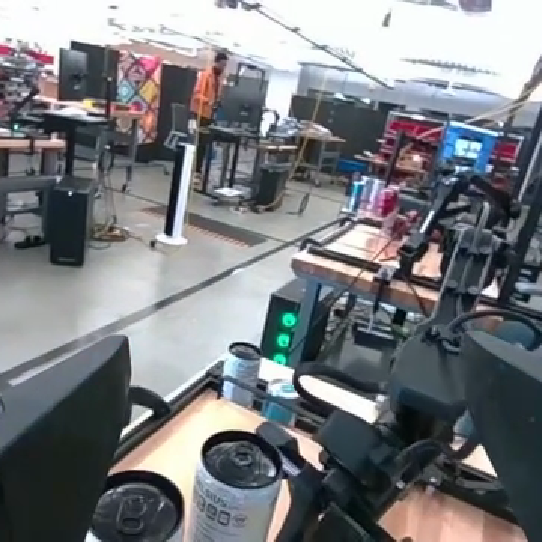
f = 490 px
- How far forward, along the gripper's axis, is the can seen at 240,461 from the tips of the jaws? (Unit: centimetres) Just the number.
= 15.8
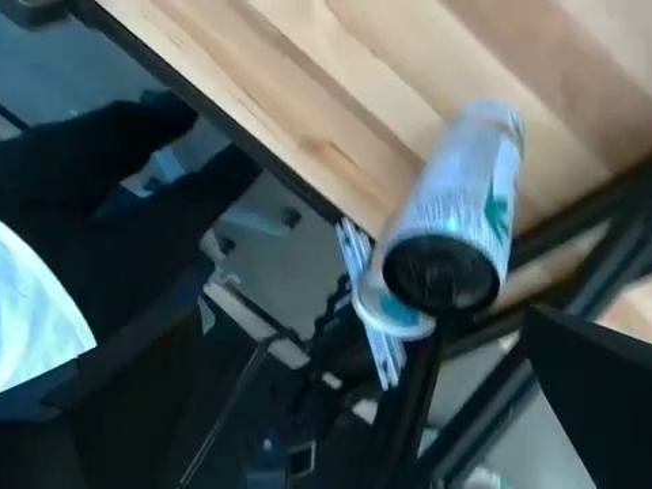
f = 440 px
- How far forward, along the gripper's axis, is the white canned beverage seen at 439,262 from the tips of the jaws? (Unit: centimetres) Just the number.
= 9.0
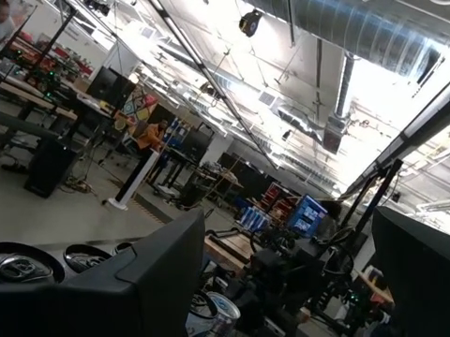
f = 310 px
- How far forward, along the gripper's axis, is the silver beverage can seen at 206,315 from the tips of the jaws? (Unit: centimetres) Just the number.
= 15.8
